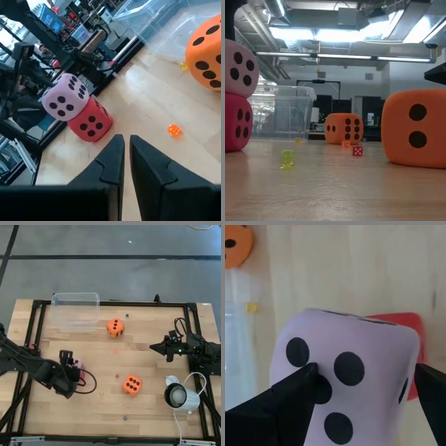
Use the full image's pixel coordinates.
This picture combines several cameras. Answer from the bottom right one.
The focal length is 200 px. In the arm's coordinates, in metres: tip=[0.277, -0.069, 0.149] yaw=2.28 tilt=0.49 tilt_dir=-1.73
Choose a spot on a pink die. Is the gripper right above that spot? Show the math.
Pink die: pixel (345, 381)
Spot straight below the gripper: (364, 372)
Error right in the image ≈ -0.008 m
Error up in the image ≈ -0.003 m
Image right, in the arm's axes = (cos(yaw), sin(yaw)) = (cos(2.28), sin(2.28)) = (-0.651, 0.759)
Image up, in the arm's axes = (-sin(yaw), cos(yaw)) = (-0.759, -0.651)
Move = error right · image right + error up · image up = -0.008 · (-0.651, 0.759) + (-0.003) · (-0.759, -0.651) = (0.007, -0.004) m
Target = tip + move = (0.277, -0.069) + (0.007, -0.004) = (0.284, -0.073) m
Length of the move = √(0.007² + (-0.004)²) = 0.008 m
Lined up (within 0.02 m)? 0.008 < 0.02, so yes
